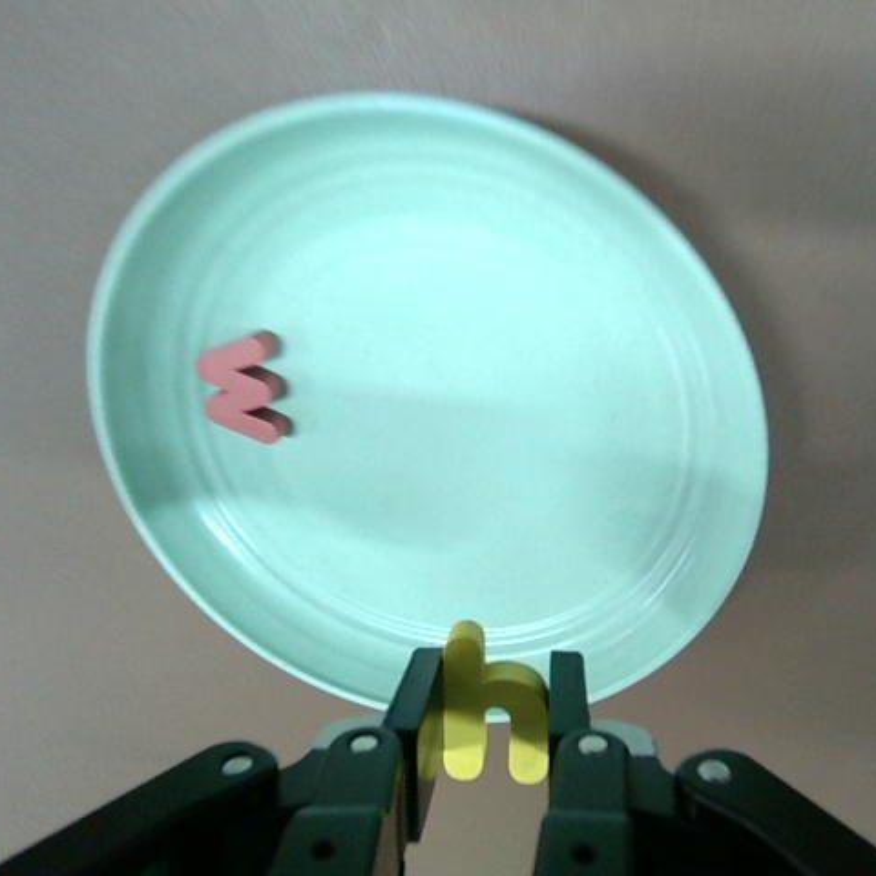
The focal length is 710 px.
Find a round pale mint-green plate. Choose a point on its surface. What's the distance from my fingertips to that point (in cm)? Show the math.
Where the fingertips would meet: at (496, 713), depth ~ 16.4 cm
Round pale mint-green plate: at (553, 365), depth ~ 21.0 cm
Ahead = object depth - fingertip depth = 21.0 - 16.4 = 4.6 cm
Right of the fingertips ~ 1.4 cm
Down from the fingertips ~ -8.6 cm
Distance = sqrt(ahead**2 + right**2 + down**2) = sqrt(4.6**2 + 1.4**2 + (-8.6)**2) = 9.9 cm
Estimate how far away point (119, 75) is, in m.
0.195
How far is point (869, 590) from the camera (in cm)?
23.5
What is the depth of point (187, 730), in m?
0.318
